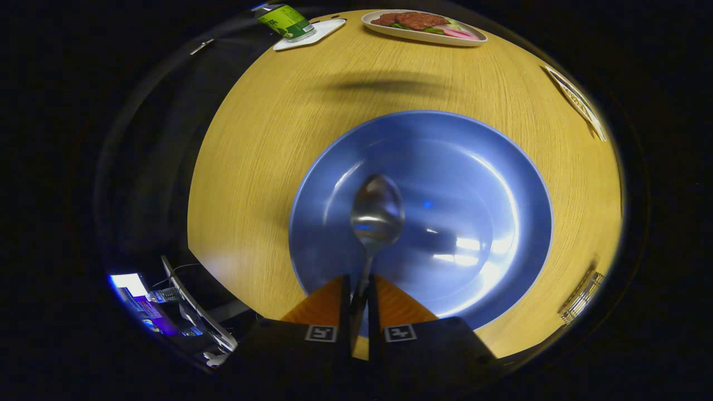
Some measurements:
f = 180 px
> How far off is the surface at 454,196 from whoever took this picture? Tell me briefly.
Close to 4.9 in.
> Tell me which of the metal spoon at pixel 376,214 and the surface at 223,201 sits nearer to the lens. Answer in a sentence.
The metal spoon at pixel 376,214 is in front.
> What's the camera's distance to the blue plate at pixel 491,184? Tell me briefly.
4.5 in, roughly.
